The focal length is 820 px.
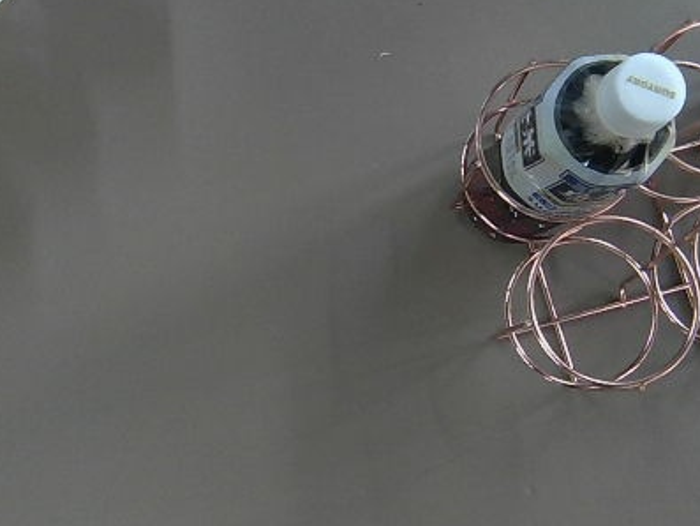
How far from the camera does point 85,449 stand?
504 millimetres

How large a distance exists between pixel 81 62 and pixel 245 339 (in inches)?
8.49

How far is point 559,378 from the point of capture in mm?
518

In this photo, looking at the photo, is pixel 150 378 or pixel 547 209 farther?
pixel 150 378

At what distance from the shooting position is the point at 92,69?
544 mm

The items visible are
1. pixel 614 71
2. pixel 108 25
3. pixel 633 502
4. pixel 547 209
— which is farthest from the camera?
pixel 108 25

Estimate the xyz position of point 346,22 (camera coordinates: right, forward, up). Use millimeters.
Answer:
(-2, 552, 161)

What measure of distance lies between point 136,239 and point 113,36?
0.458ft

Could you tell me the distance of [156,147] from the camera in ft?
1.758

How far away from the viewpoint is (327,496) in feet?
1.649

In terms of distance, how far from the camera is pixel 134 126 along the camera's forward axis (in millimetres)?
538

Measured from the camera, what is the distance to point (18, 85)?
0.541 m

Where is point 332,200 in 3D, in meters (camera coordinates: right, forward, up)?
(-0.012, 0.533, 0.041)

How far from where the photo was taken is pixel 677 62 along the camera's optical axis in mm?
545

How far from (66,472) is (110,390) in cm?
5.6

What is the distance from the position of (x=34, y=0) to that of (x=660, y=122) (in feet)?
1.383

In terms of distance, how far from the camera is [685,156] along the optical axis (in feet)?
1.778

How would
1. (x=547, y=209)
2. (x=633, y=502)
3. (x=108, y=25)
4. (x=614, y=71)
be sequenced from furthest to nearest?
(x=108, y=25), (x=633, y=502), (x=547, y=209), (x=614, y=71)

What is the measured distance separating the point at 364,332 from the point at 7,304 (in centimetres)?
22.8

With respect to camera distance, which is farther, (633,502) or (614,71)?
(633,502)

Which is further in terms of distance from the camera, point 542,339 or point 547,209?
point 542,339

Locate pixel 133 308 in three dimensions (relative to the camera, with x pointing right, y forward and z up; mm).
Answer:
(-138, 519, -29)

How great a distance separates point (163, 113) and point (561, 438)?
1.081 ft
